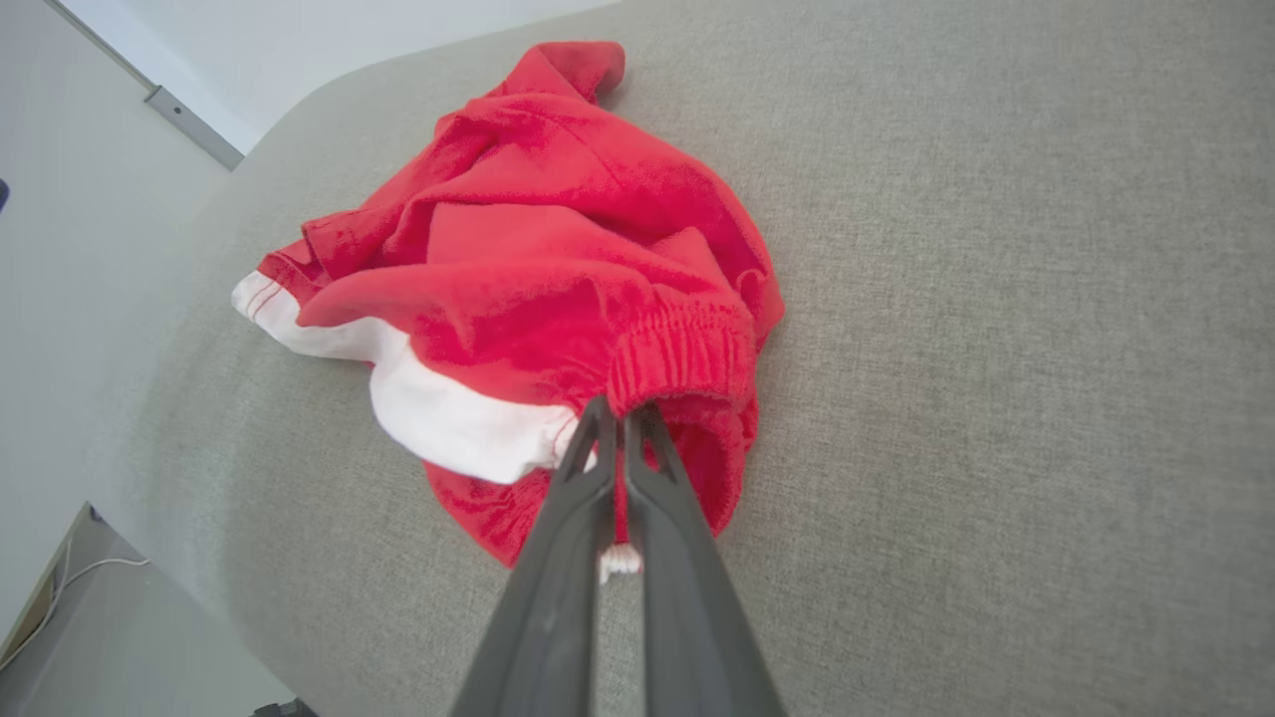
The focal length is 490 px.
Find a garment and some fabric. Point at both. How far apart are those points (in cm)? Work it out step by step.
Garment: at (542, 277), depth ≈ 12.9 cm
Fabric: at (993, 157), depth ≈ 16.0 cm
Gap in the image plane ≈ 15.3 cm
Depth gap = 16.0 − 12.9 = 3.1 cm
Total distance = √(gap in the image plane² + depth gap²) = √(15.3² + 3.1²) = 15.6 cm
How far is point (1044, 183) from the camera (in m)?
0.150
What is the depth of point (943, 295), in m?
0.146
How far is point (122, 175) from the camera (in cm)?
82.2
